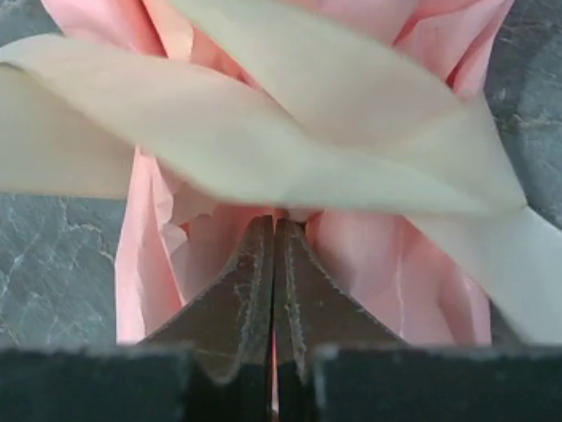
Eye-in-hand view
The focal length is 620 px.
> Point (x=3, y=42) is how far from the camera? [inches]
About 8.8 inches
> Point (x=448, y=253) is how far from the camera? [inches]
About 5.2 inches
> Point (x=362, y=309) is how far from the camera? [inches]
About 3.6 inches
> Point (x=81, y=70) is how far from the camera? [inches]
About 4.8 inches
